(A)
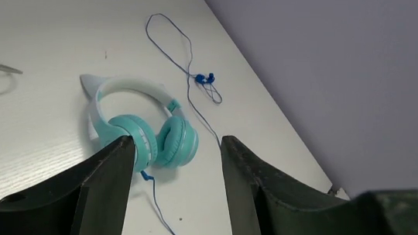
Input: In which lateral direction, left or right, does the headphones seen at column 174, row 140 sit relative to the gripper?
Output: left
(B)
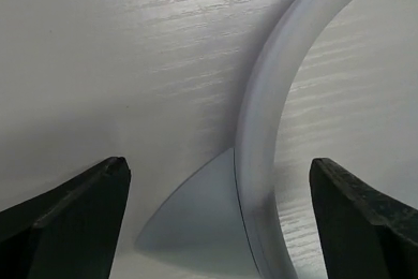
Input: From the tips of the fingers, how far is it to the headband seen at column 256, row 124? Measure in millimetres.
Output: 22
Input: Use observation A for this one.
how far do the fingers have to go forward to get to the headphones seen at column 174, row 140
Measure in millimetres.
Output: 177
